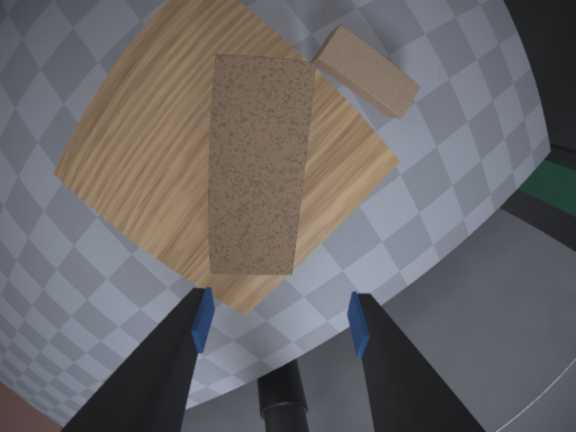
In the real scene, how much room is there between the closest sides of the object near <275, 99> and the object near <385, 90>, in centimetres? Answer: Approx. 1 cm
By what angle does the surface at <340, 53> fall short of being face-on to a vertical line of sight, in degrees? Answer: Approx. 0°
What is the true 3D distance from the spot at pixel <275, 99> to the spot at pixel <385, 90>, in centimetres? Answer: Approx. 11 cm
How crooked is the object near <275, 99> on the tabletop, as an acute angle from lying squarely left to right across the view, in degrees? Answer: Approx. 84°
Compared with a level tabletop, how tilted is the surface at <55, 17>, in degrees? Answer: Approx. 0°
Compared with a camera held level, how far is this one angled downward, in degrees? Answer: Approx. 67°
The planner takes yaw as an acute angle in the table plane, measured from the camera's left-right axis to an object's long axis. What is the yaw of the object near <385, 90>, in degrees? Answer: Approx. 31°
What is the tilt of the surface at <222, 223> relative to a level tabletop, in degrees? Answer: Approx. 0°
